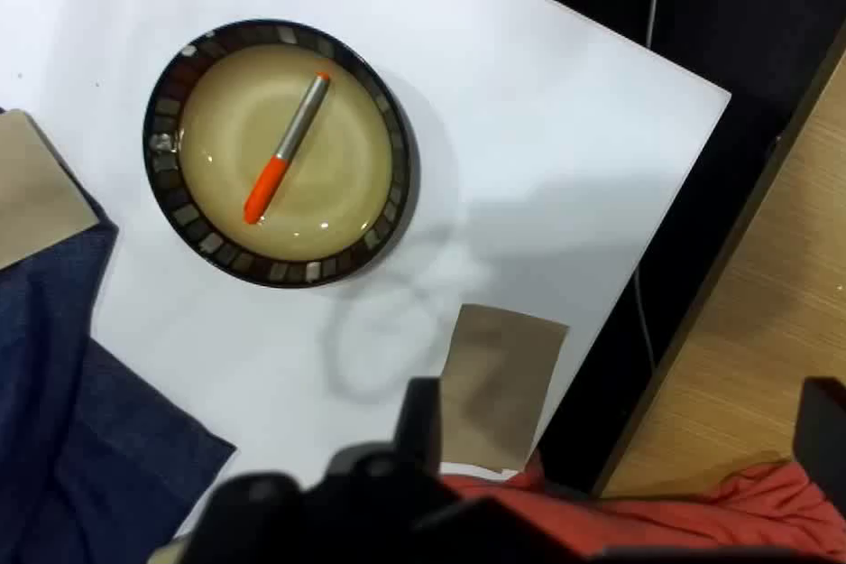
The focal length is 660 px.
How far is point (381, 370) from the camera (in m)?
0.633
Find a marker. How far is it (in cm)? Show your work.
Position in the image: (286, 149)
Endpoints: (247, 223), (325, 73)
Apparent size = sqrt((325 - 247)**2 + (223 - 73)**2) = 169 px
Physical size ~ 13.8 cm
Distance = focal length * physical size / apparent size = 660 * 13.8 / 169 = 53.9 cm
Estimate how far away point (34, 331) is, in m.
0.570
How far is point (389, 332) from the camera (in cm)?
61.9
